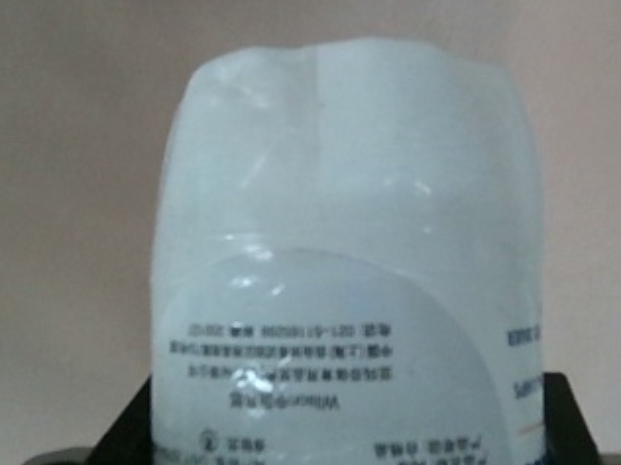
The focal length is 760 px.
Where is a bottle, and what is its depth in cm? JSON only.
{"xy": [350, 403], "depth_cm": 11.3}
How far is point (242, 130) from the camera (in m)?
0.123
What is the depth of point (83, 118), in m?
0.285
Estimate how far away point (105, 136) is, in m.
0.294
